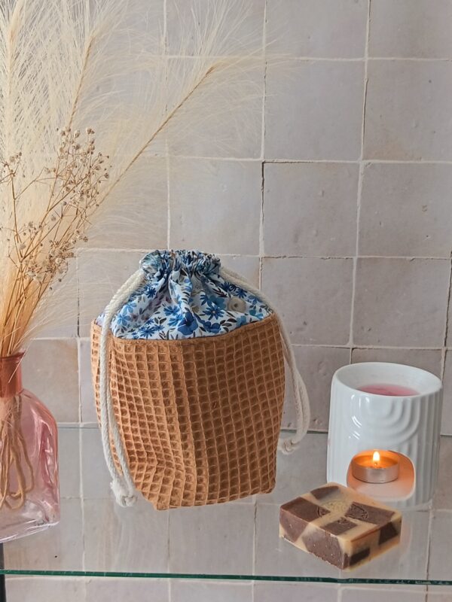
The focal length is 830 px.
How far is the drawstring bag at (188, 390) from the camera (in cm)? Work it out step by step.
Endpoints: (222, 269), (221, 503)
Actual span ≈ 20.0 cm
Span in the image = √((222 - 221)² + (503 - 269)²) = 234 px
Depth = focal length × actual span / span in the image = 830 × 20.0 / 234 = 70.9 cm
